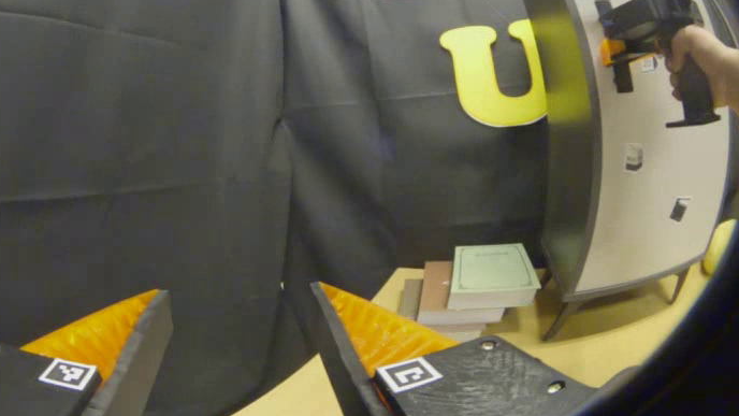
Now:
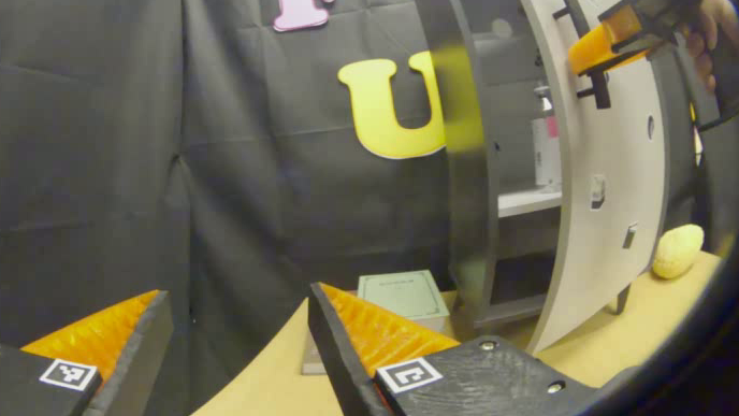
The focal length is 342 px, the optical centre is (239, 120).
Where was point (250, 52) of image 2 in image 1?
[350, 17]
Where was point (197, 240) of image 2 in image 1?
[296, 206]
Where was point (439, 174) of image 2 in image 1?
[539, 145]
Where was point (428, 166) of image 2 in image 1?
[528, 135]
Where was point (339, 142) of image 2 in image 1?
[442, 108]
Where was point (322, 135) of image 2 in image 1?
[426, 101]
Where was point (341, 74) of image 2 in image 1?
[442, 40]
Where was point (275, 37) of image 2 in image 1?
[374, 2]
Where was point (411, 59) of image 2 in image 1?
[511, 27]
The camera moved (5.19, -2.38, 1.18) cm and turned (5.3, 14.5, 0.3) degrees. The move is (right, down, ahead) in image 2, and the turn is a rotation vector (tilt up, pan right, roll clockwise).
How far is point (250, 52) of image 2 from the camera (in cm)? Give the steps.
Same point in image 1: (350, 17)
Lens distortion: too large to triangulate
Depth ≈ 112.3 cm
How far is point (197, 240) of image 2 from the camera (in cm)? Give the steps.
Same point in image 1: (296, 206)
Lens distortion: too large to triangulate
Depth ≈ 105.1 cm
